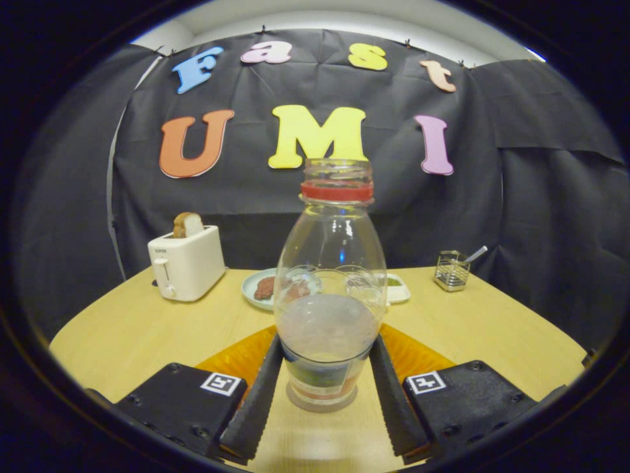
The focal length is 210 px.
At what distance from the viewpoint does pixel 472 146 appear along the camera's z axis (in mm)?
727

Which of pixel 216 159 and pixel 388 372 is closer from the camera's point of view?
pixel 388 372

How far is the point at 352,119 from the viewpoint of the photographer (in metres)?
0.690

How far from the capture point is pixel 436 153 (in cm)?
72.7

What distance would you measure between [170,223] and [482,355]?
3.186 ft

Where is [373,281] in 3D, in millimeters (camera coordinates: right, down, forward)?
(27, 24, 94)

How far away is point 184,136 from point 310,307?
86.0 cm

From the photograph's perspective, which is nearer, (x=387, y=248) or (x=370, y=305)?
(x=370, y=305)

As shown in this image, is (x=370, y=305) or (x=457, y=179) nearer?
(x=370, y=305)

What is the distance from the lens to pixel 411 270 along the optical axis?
632mm

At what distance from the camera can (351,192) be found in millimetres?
87

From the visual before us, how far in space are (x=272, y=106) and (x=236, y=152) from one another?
24.9cm

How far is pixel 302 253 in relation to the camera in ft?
0.307

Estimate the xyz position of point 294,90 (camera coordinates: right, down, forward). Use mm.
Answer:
(-88, -656, 649)

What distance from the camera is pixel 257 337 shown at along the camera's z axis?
0.118 m

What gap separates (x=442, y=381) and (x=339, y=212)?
9.6 centimetres

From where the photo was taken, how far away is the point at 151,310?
0.352 m

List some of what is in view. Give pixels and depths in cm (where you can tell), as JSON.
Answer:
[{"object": "light wooden table", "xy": [128, 328]}, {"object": "small wire basket", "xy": [451, 270]}, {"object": "small white dish", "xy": [399, 291], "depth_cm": 47.7}, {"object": "bottle", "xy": [328, 290], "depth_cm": 9.0}, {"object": "white toaster", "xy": [186, 264], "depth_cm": 40.2}, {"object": "orange coaster", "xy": [230, 358], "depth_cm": 9.1}]
